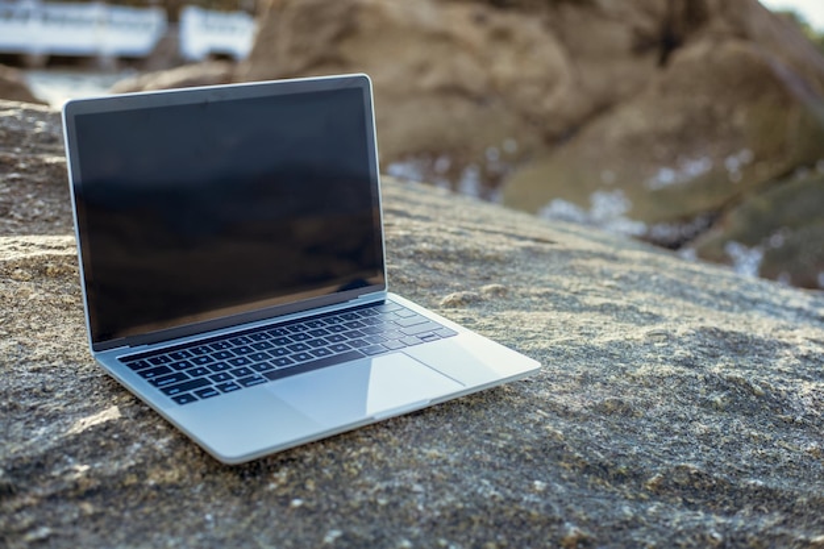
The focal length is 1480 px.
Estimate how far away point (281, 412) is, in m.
1.127
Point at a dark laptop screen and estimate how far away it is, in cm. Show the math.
Pixel: (225, 206)
Edge pixels: (80, 232), (375, 177)
Span in pixels = √((375 − 80)² + (232 − 177)²) = 300 px
Real span ≈ 26.0 cm
Depth = focal length × real span ÷ span in pixels = 1480 × 26.0 ÷ 300 = 128.3 cm
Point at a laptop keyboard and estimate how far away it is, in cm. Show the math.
Pixel: (281, 352)
Edge pixels: (144, 378), (452, 331)
Span in pixels = √((452 − 144)² + (378 − 331)²) = 312 px
Real span ≈ 26.0 cm
Depth = focal length × real span ÷ span in pixels = 1480 × 26.0 ÷ 312 = 123.3 cm
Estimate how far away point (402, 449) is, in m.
1.150
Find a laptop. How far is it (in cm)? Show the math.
Pixel: (253, 265)
Edge pixels: (79, 99), (407, 411)
Span in pixels = √((407 − 79)² + (411 − 99)²) = 453 px
Real span ≈ 38.4 cm
Depth = focal length × real span ÷ span in pixels = 1480 × 38.4 ÷ 453 = 125.5 cm
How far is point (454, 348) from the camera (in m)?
1.267
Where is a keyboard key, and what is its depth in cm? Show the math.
Pixel: (313, 365)
Edge pixels: (263, 375), (362, 353)
Span in pixels = √((362 − 263)² + (375 − 353)²) = 101 px
Real span ≈ 8.3 cm
Depth = focal length × real span ÷ span in pixels = 1480 × 8.3 ÷ 101 = 121.6 cm
